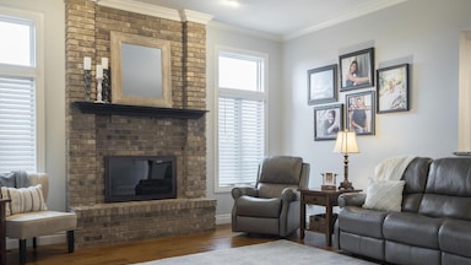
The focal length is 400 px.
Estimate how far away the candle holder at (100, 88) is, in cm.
506.2
